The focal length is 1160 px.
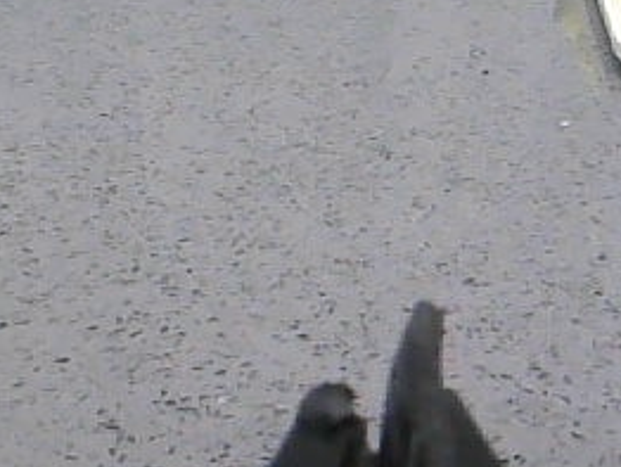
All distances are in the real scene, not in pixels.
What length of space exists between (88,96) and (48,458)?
0.647 ft

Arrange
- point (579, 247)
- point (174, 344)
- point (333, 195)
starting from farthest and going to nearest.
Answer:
point (333, 195) > point (579, 247) > point (174, 344)

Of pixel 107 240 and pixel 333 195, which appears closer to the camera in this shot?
pixel 107 240

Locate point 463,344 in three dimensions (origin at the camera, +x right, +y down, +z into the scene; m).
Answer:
(0.036, 0.026, 0.274)

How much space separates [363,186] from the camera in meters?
0.350

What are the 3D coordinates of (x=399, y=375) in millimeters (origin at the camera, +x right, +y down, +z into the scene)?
(10, 15, 124)

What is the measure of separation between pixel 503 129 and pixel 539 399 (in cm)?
15.5

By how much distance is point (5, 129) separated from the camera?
38.2cm

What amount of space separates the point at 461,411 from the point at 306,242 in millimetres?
209

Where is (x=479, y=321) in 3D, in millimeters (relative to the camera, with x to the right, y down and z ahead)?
(42, 22, 283)

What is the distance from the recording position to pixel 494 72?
442 millimetres

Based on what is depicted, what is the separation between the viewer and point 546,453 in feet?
0.782

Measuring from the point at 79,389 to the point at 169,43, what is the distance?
0.232 meters

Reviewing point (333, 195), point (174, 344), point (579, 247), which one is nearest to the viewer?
point (174, 344)

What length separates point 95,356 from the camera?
0.268 m

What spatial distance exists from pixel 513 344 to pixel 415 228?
2.42 inches

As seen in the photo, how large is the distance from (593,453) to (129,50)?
0.902 feet

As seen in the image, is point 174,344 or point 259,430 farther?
point 174,344

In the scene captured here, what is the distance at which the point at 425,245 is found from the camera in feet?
1.041

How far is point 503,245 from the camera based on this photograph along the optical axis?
0.318 meters

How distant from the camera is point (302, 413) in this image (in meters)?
0.112

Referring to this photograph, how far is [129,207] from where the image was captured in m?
0.335

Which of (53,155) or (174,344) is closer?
(174,344)
